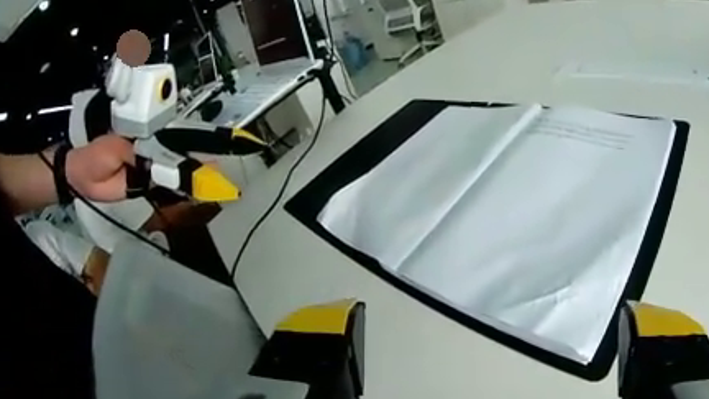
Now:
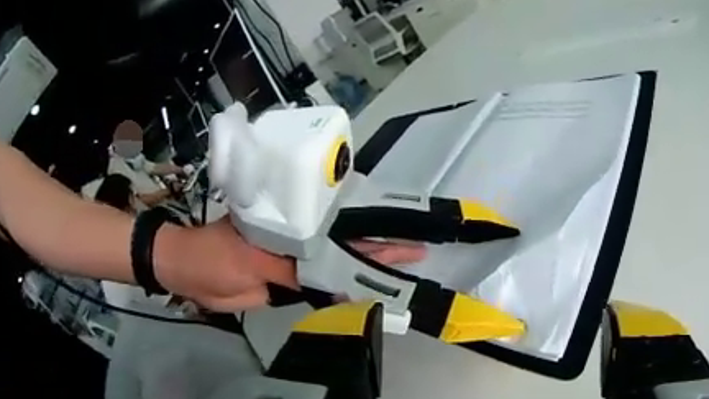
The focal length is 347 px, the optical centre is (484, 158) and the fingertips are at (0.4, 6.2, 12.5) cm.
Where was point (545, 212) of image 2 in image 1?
[583, 235]
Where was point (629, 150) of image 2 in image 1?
[660, 196]
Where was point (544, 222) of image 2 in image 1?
[581, 244]
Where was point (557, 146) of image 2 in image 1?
[596, 173]
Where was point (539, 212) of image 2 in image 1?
[577, 233]
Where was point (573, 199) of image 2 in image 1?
[609, 228]
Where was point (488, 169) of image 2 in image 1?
[527, 180]
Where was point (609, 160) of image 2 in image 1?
[642, 200]
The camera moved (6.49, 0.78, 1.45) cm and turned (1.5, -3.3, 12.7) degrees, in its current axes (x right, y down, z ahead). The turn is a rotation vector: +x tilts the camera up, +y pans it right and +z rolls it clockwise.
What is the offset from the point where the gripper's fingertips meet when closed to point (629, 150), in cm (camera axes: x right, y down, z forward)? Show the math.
Same point in image 1: (660, 196)
Lens distortion: too large to triangulate
Depth by eye: about 27.2 cm
Right of the camera: about 12.1 cm
Down from the camera: about -0.7 cm
Offset = (right, down, depth) - fingertips = (12.1, -0.7, 27.2) - (0.4, 6.2, 12.5) = (11.7, -6.9, 14.7) cm
Between the fingers? no
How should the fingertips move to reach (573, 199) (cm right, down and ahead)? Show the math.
Same point in image 1: (609, 228)
Lens distortion: too large to triangulate
Depth by eye: about 25.3 cm
Right of the camera: about 6.7 cm
Down from the camera: about 3.1 cm
Offset = (right, down, depth) - fingertips = (6.7, 3.1, 25.3) - (0.4, 6.2, 12.5) = (6.3, -3.1, 12.8) cm
Between the fingers? no
